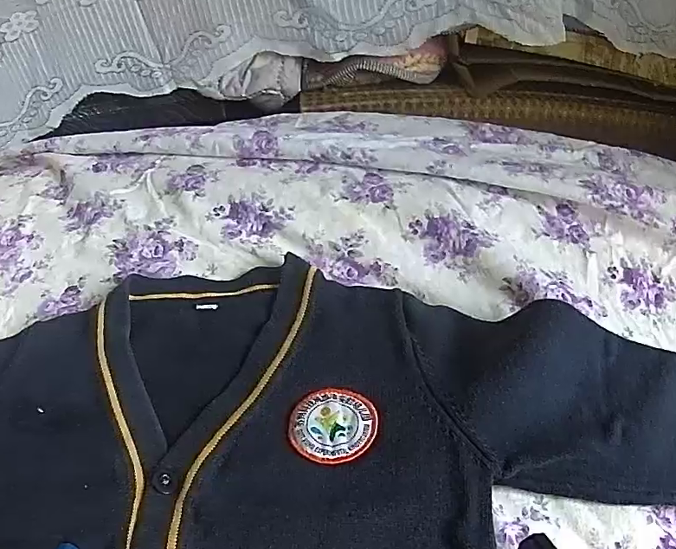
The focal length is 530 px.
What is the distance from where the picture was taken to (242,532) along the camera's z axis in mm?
245

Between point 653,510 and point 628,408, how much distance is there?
66 mm

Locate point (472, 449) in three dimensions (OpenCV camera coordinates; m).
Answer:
(0.075, 0.094, 0.276)

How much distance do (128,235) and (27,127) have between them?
1.082 ft

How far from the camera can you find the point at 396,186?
429 mm

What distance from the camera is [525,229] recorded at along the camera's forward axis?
0.400m

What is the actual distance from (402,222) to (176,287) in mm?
179

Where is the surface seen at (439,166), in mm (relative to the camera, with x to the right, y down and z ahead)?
(82, -90, 426)

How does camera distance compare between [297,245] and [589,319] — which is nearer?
[589,319]

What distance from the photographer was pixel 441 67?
0.622 meters

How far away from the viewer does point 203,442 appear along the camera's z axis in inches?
11.38

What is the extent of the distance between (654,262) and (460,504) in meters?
0.265

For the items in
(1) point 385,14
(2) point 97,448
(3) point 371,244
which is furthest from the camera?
(1) point 385,14

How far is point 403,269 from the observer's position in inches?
15.49

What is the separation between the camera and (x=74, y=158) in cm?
52.1

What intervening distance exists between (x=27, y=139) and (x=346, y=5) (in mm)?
440

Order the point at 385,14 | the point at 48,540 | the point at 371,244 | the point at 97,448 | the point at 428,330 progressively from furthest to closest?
the point at 385,14
the point at 371,244
the point at 428,330
the point at 97,448
the point at 48,540

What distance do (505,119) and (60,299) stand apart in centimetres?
51.1

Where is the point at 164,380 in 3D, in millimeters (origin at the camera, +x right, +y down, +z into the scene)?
(-113, 66, 329)

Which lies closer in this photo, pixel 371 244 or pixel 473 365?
pixel 473 365

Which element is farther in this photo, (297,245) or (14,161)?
(14,161)

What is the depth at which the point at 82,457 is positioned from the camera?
280mm

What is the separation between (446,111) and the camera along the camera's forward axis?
596 millimetres
